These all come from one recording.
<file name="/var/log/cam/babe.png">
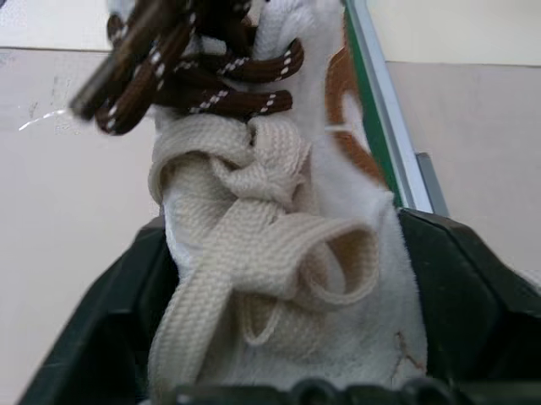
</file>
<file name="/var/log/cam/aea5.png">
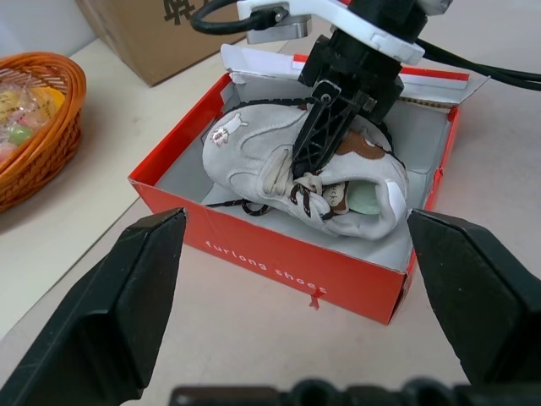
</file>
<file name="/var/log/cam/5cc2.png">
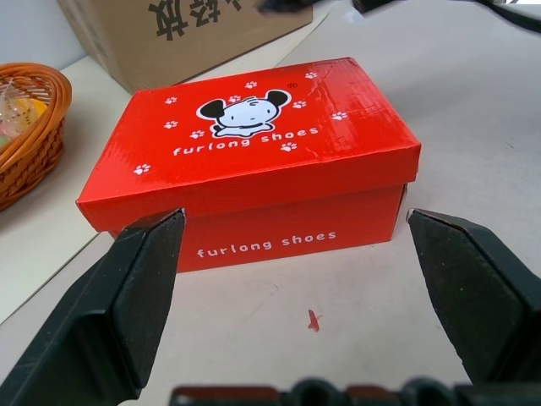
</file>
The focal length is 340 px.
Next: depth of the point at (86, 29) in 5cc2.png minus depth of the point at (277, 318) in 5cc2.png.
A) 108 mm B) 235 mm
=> B
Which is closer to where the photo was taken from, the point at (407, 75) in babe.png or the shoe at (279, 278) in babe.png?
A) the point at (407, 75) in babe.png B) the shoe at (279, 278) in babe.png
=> B
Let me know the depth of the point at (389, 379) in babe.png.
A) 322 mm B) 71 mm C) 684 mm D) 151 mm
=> B
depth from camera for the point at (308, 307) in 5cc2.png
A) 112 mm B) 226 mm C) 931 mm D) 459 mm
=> B
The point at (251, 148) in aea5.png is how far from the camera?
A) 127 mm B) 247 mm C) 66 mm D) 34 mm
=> B
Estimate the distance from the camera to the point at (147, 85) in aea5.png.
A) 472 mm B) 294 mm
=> A
